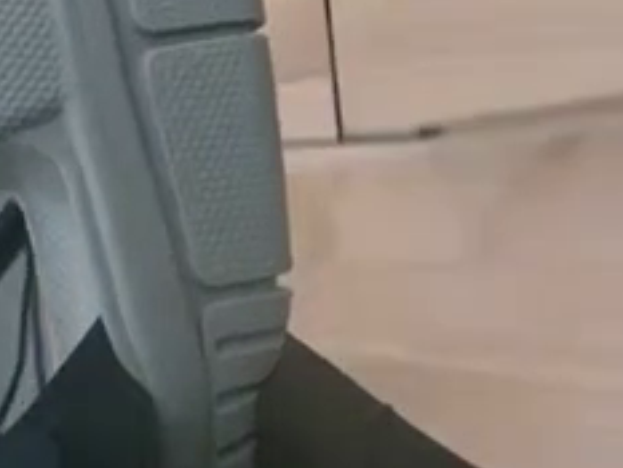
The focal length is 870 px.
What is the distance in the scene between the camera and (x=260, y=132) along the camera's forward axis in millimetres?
86

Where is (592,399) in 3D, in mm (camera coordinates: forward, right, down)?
(363, 101, 61)

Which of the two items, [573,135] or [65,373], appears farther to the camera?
[573,135]

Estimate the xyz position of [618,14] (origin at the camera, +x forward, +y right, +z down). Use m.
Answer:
(0.293, 0.092, -0.068)

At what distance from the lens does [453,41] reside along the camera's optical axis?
337mm

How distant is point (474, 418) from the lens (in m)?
0.40

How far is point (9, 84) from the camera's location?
0.258 ft

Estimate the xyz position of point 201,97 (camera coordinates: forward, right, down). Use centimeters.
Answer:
(8.3, -1.1, -1.3)

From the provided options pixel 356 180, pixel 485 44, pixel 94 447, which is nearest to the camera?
pixel 94 447

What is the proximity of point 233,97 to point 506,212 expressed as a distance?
0.31 metres

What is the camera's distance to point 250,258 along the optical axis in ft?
0.28

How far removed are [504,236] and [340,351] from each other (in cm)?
11.5

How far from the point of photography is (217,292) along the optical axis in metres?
0.09

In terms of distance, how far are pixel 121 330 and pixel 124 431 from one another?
14mm

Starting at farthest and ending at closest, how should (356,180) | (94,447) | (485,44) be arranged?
1. (356,180)
2. (485,44)
3. (94,447)

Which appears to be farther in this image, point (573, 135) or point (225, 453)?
point (573, 135)

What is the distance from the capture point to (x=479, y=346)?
398 millimetres

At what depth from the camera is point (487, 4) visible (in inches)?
12.77

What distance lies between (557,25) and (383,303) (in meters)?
0.17

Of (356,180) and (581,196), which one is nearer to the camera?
(581,196)

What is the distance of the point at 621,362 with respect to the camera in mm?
353

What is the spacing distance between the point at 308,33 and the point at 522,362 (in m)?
0.19
